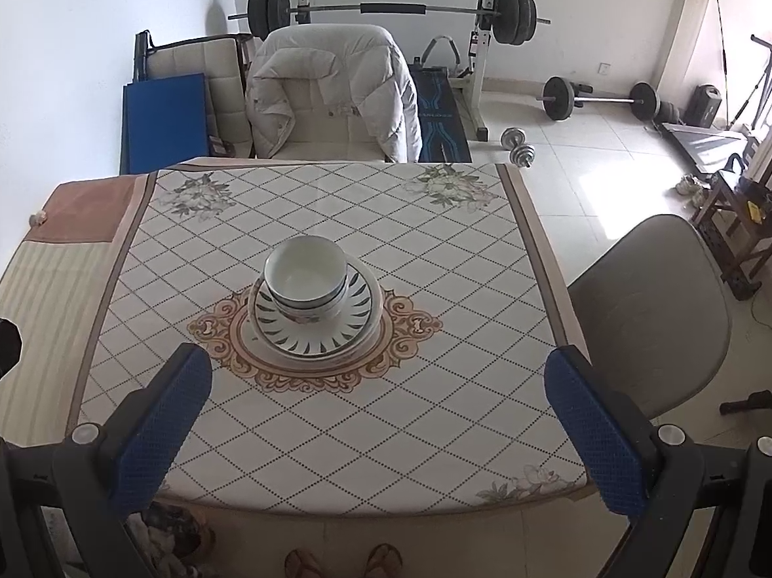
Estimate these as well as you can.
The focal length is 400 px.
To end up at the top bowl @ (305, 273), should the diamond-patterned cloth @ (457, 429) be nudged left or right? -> left
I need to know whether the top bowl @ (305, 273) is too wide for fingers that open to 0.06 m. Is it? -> Yes
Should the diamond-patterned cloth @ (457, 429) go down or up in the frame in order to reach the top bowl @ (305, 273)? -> up
